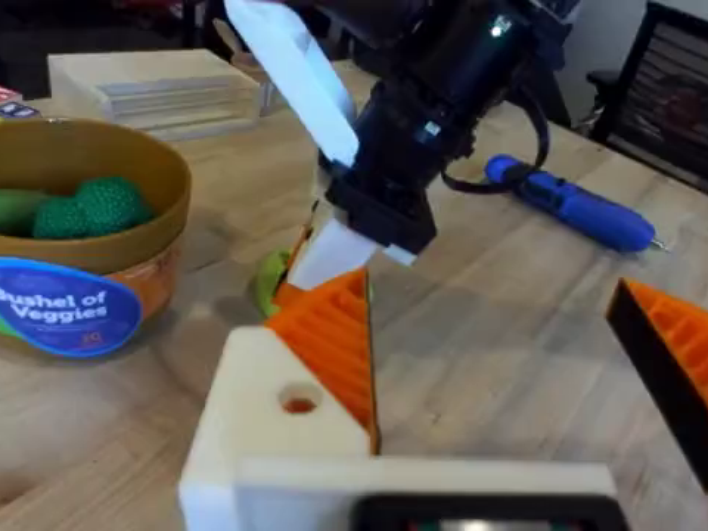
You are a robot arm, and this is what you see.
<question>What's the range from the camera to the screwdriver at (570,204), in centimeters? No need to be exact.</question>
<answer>about 61 centimeters</answer>
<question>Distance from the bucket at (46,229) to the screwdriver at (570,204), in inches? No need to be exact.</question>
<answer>about 21 inches</answer>
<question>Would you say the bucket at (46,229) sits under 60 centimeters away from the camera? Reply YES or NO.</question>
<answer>YES</answer>
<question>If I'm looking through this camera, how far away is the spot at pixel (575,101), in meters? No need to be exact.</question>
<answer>about 2.54 meters</answer>
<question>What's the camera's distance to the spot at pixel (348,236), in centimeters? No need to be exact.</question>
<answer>about 30 centimeters</answer>
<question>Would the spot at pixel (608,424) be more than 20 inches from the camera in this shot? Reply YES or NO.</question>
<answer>NO</answer>
